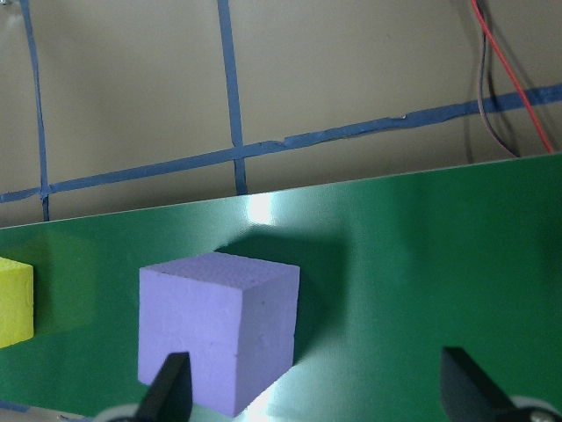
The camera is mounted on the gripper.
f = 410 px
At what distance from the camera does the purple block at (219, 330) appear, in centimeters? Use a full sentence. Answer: Seen from the camera, the purple block at (219, 330) lies at a depth of 19.0 centimeters.
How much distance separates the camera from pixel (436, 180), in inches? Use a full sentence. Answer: From the lens, pixel (436, 180) is about 7.8 inches away.
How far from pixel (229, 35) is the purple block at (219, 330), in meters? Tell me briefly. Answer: Straight-line distance, the purple block at (219, 330) to pixel (229, 35): 0.244 meters.
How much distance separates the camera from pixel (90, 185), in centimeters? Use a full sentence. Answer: From the viewpoint of this photo, pixel (90, 185) is 40.6 centimeters away.
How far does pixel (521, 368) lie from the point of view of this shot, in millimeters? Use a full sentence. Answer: Pixel (521, 368) has a depth from the camera of 184 millimeters.
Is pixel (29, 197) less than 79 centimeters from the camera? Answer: yes
